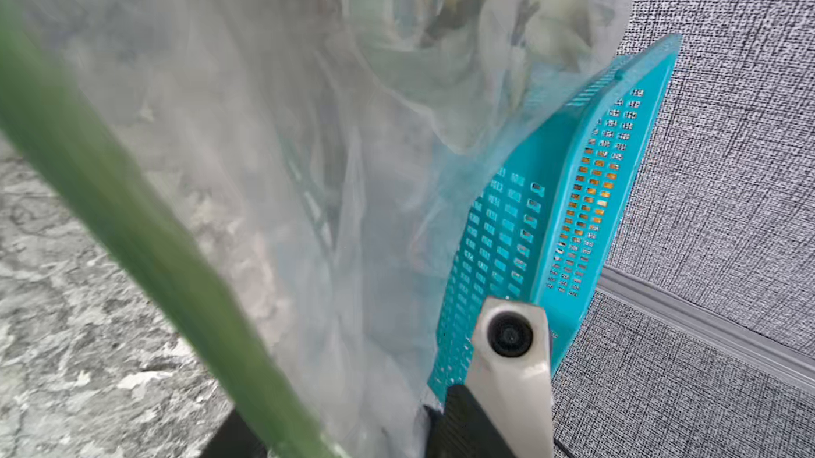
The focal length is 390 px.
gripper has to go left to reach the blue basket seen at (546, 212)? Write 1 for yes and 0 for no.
0
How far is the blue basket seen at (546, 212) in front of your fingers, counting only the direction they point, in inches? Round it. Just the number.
5
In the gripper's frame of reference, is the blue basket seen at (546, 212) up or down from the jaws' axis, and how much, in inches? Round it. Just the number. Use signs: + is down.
1
